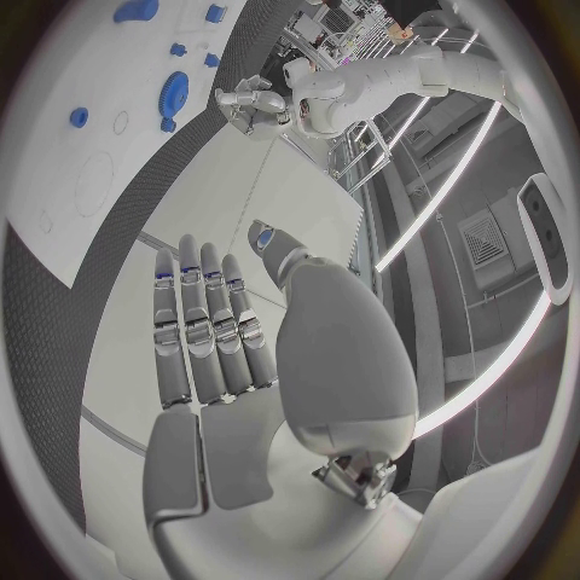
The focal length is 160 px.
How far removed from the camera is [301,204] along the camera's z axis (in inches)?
41.26

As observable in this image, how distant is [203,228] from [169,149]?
702mm

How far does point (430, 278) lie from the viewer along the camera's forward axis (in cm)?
171.0

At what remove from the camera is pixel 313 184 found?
104.6 cm

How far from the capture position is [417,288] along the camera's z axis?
1848 millimetres

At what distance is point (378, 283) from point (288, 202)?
173.0cm

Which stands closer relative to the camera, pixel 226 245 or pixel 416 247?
pixel 226 245

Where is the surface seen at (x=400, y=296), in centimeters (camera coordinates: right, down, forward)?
(168.0, 7.7, 201.3)

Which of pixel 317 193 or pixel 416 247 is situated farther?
pixel 416 247

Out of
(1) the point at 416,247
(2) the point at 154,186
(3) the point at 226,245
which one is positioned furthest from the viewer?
(1) the point at 416,247

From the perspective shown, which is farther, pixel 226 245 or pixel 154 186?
pixel 226 245

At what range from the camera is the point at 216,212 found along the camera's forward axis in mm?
894

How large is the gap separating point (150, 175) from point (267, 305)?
866 millimetres

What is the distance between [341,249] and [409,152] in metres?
3.230

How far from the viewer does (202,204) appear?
0.838 meters

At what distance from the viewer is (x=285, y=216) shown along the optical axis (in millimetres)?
1032

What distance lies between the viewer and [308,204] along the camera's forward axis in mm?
1063

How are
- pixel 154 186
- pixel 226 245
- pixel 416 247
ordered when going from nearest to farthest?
pixel 154 186 → pixel 226 245 → pixel 416 247

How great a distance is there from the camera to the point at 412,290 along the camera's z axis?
1899 millimetres

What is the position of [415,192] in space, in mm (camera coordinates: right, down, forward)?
(2283, -1367, 2116)

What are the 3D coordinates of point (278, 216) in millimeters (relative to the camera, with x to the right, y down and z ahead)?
(-40, -381, 1019)

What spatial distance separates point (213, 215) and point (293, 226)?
1.685 feet

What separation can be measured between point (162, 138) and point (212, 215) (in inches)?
29.82
